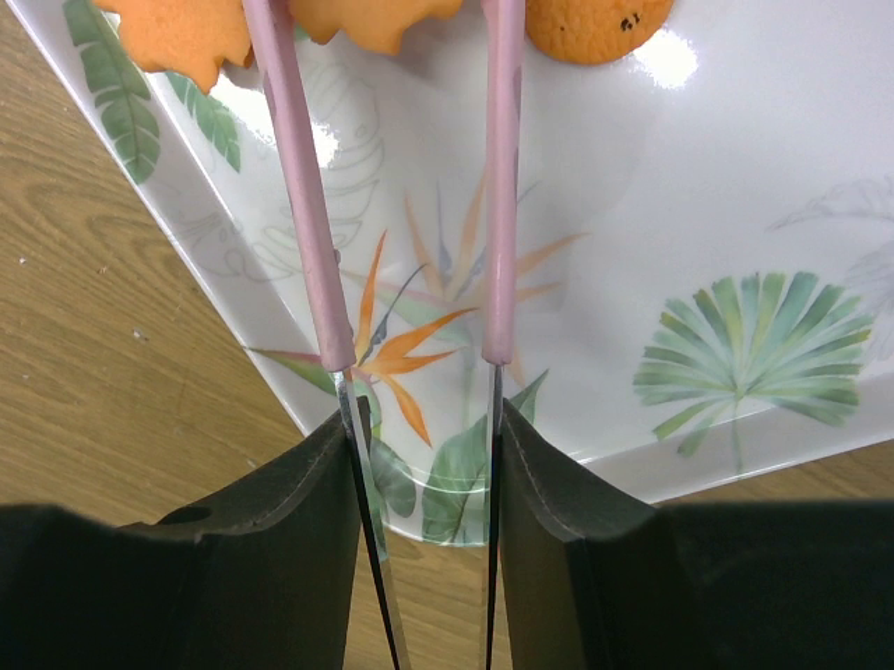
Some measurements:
The leaf-print tray at pixel (706, 208) is located 10 centimetres from the end effector's fingertips.
Measured sideways from the fingers, the position of the scallop-edged orange cookie at pixel (187, 38) is 6 centimetres to the left.
The along-axis distance from the fingertips to the scallop-edged orange cookie at pixel (187, 38) works out to 6 centimetres.
